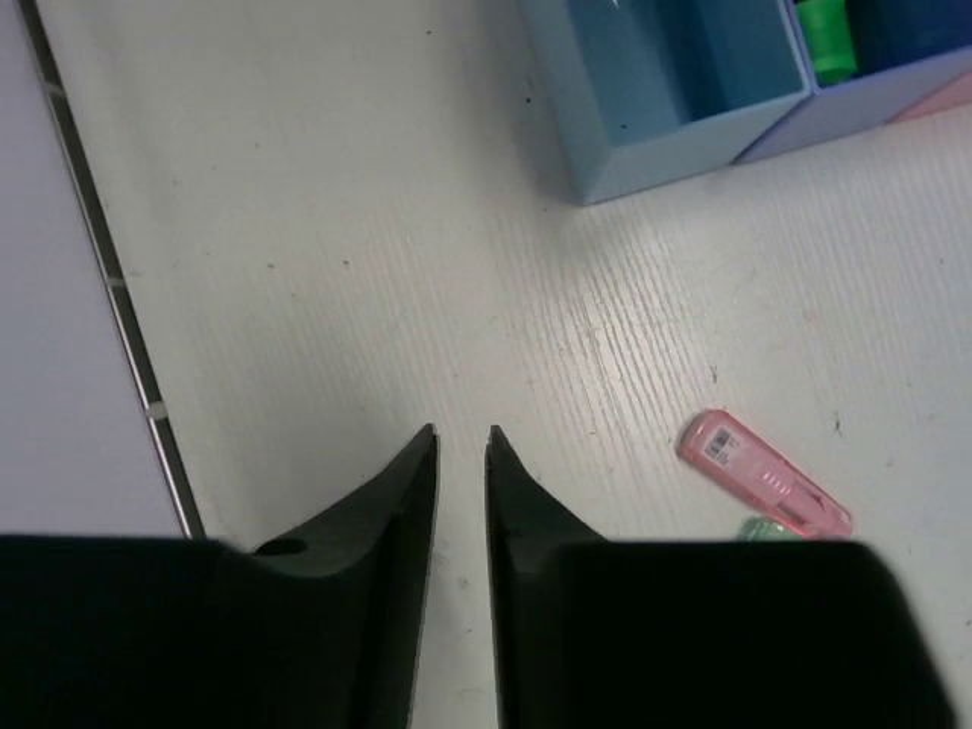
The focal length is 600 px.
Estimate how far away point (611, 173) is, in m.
0.23
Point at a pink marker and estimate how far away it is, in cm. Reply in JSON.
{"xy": [720, 447], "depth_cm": 26.0}
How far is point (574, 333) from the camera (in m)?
0.28
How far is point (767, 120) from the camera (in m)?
0.22
